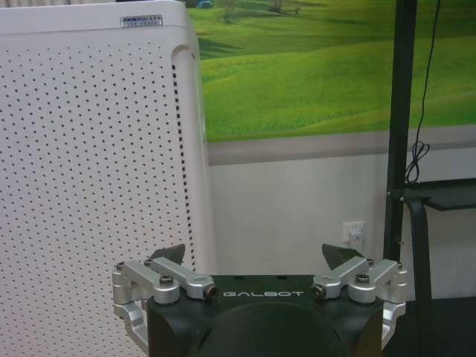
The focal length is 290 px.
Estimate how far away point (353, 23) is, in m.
0.967
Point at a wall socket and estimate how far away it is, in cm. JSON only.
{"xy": [352, 230], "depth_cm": 111.8}
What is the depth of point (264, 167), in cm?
106.9
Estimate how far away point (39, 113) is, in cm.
50.7
